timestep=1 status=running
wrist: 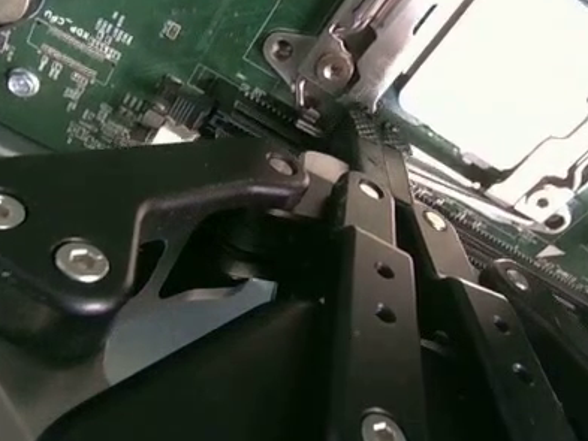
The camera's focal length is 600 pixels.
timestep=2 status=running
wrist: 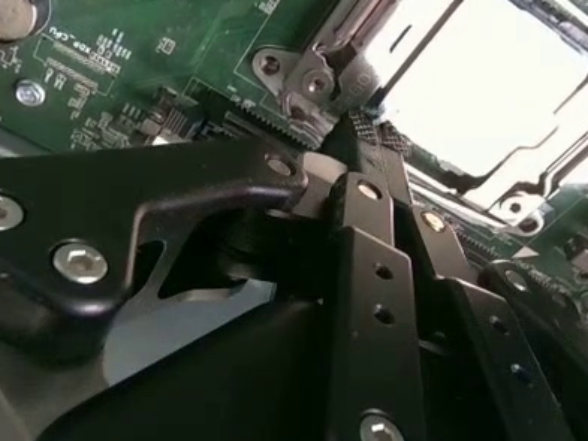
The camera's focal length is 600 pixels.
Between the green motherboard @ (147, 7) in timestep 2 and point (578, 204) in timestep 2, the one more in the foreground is the green motherboard @ (147, 7) in timestep 2.
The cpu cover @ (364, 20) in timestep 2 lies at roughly 141 mm from the camera.
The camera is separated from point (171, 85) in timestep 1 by 151 mm.
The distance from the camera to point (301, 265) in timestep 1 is 112 mm.
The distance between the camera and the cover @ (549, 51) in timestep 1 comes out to 132 mm.
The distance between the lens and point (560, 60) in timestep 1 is 134 mm.
